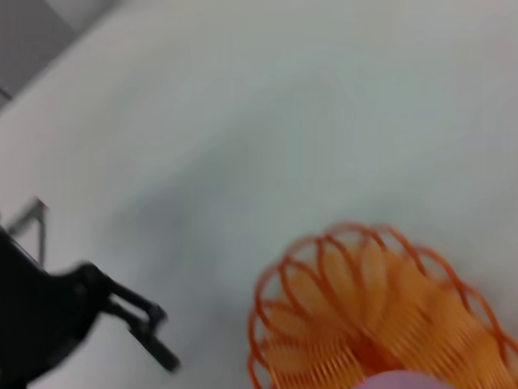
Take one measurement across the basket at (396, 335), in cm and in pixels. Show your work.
Physical span ≈ 14.0 cm
Opposite edges: (249, 334), (506, 334)
Apparent span = 506 - 249 = 257 px
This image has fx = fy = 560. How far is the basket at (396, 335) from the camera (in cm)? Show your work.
Depth = focal length · physical span / apparent span = 560 · 14.0 / 257 = 30.5 cm
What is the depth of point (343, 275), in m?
0.344
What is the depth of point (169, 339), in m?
0.405
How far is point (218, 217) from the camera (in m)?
0.442
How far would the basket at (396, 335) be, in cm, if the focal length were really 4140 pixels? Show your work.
Depth = focal length · physical span / apparent span = 4140 · 14.0 / 257 = 225.5 cm
